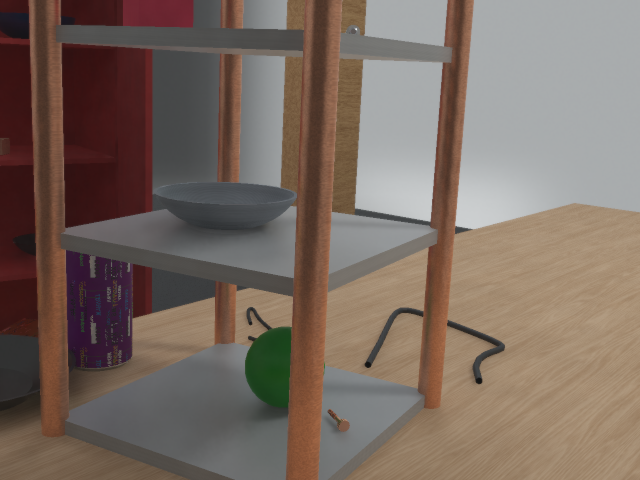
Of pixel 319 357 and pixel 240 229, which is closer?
pixel 319 357

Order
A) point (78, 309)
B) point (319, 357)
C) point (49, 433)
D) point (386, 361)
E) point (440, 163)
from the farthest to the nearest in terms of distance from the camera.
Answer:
point (386, 361) > point (78, 309) > point (440, 163) > point (49, 433) > point (319, 357)

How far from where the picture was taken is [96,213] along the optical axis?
2079 mm

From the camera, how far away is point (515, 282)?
1.153 m

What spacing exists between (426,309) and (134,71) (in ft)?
3.810

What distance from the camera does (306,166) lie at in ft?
1.522

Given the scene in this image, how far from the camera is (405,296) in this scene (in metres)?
1.054

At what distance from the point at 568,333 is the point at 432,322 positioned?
1.031 ft

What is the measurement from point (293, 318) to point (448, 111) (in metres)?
0.253

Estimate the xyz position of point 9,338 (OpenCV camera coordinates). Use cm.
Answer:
(-29.9, 9.5, 76.6)

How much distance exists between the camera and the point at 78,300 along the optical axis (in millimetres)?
733

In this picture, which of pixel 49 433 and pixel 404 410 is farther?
pixel 404 410

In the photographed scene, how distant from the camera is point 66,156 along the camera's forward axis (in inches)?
75.18

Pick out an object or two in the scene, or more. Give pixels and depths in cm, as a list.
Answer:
- can (99, 311): 73.6 cm

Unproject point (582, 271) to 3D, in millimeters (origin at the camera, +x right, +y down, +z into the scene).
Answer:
(409, 49, 1239)

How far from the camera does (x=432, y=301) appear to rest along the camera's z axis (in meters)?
0.684

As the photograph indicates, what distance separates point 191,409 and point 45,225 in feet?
0.624

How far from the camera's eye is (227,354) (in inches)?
30.64
